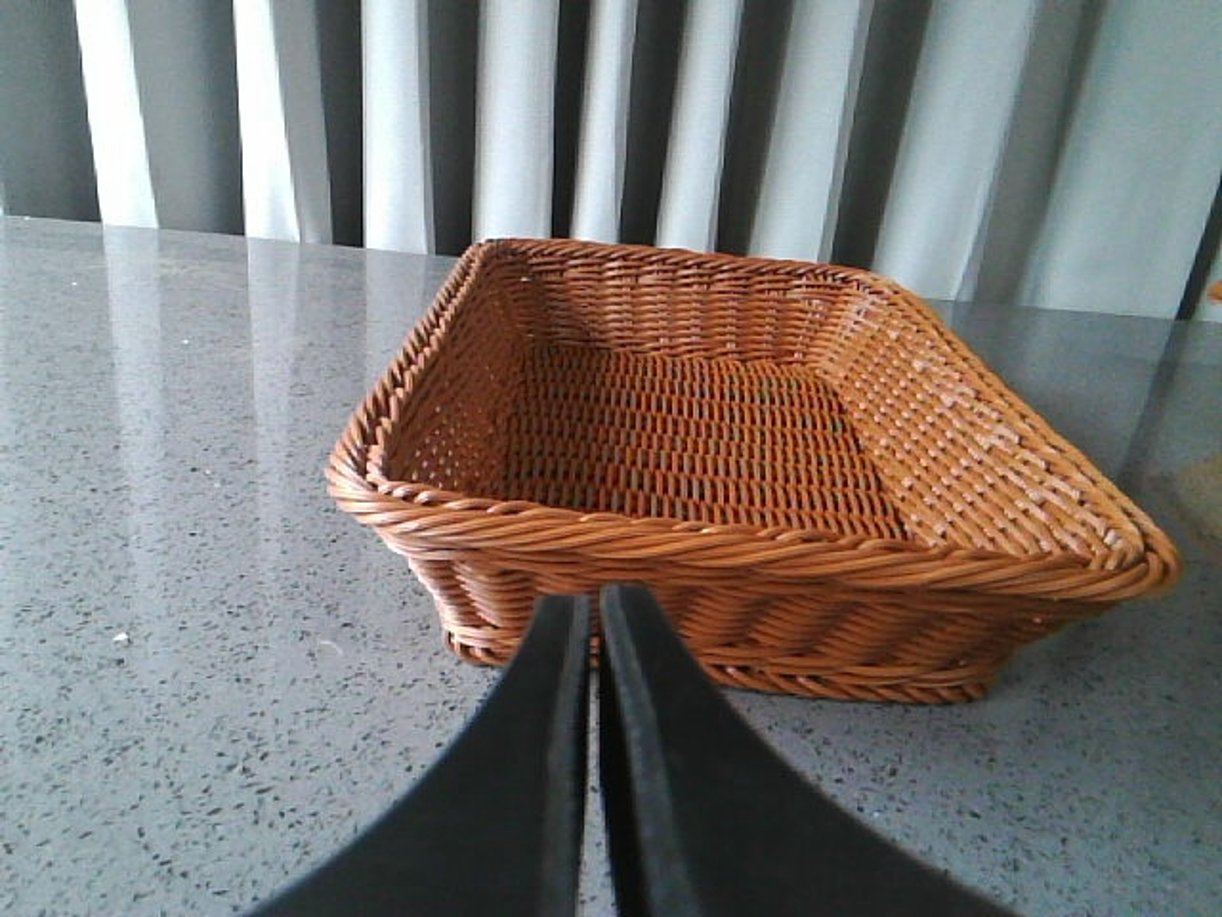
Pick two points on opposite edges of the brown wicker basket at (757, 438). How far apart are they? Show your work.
Physical size ≈ 24.0 cm
Edge pixels: (346, 431), (1142, 513)
Size in the image = √((1142 − 346)² + (513 − 431)²) = 800 px
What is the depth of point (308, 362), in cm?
52.4
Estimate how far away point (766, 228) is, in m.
0.775
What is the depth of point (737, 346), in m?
0.553
